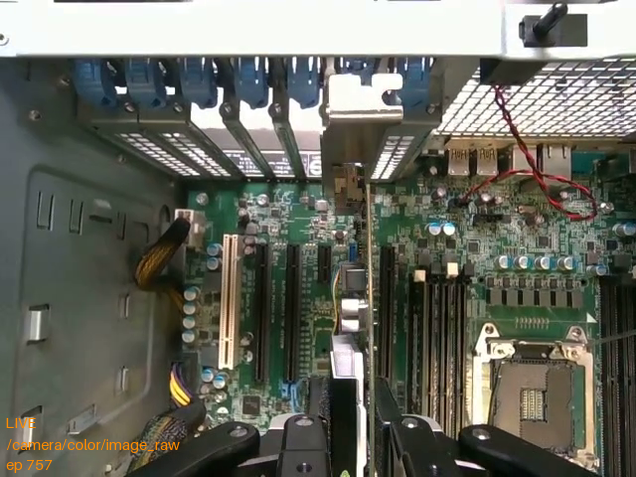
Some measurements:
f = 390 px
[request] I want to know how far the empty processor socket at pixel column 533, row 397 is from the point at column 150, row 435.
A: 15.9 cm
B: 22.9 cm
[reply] B
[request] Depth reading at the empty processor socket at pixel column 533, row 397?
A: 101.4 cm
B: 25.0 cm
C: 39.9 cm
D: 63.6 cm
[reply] B
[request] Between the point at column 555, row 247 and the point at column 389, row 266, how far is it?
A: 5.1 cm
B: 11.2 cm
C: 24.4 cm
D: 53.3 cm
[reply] B
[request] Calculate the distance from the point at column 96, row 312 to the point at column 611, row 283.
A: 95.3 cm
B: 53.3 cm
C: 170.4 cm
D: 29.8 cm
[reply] D
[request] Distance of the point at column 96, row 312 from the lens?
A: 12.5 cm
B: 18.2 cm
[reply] B
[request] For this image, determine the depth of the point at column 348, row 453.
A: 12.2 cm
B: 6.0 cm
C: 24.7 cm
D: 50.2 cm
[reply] A
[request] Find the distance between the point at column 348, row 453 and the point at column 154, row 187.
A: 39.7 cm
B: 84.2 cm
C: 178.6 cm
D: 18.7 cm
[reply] D
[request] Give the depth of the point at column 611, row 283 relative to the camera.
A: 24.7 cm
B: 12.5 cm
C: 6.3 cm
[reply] A
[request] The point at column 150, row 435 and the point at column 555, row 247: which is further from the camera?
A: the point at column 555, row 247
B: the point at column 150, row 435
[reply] A
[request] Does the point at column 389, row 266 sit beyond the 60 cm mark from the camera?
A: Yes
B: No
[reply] B
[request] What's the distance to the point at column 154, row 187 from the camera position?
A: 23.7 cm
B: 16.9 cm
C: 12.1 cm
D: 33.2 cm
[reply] A
